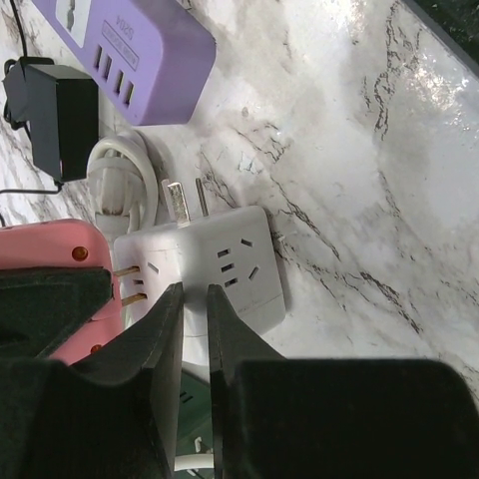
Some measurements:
### If the column index for the long purple power strip were accidentally copied from the white cube-shaped socket adapter, would it be too large or too small, with columns numbered left to right?
too large

### If a tool must reach the long purple power strip from the side facing the white cube-shaped socket adapter, is that left or right, from the camera's view?
right

